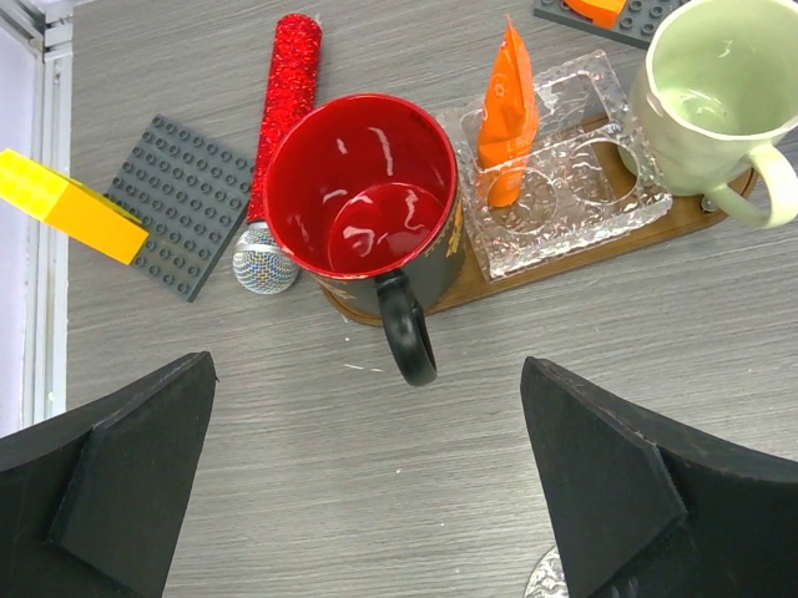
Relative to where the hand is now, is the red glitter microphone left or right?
left

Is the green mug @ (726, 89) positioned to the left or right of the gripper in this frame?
right

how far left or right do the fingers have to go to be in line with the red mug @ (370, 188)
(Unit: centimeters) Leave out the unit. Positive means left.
-0.1

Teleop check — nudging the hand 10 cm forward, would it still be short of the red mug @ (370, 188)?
yes

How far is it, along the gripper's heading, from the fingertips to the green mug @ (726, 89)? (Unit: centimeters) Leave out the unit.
24.0

